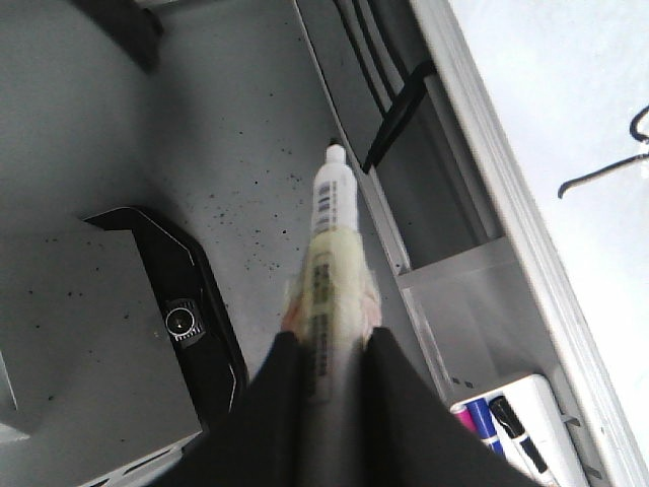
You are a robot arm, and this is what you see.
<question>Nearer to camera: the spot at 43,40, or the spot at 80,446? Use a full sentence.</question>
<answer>Looking at the spot at 43,40 and the spot at 80,446, the camera sits closer to the spot at 80,446.</answer>
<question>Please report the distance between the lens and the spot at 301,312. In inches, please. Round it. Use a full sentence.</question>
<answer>Measured from the camera, the spot at 301,312 is 5 in away.</answer>
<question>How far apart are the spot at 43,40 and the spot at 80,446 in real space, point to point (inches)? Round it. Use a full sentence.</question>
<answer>The segment joining the spot at 43,40 and the spot at 80,446 has a length of 38 in.</answer>
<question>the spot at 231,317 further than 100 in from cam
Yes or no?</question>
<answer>No.</answer>
